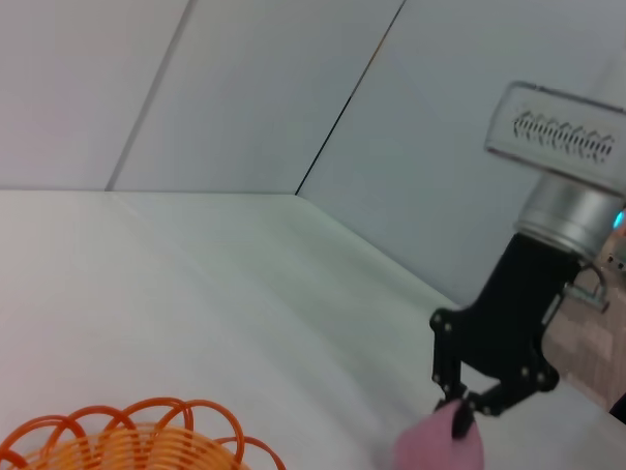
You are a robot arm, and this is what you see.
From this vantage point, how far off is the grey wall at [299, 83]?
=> Roughly 74.5 cm.
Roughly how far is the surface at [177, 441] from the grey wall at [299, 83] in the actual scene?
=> My estimate is 51.4 cm.
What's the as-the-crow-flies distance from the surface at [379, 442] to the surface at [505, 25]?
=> I get 55.5 cm.
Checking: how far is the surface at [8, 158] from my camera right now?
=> Roughly 49.0 cm from the viewpoint.
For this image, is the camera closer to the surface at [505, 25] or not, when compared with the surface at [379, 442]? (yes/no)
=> no
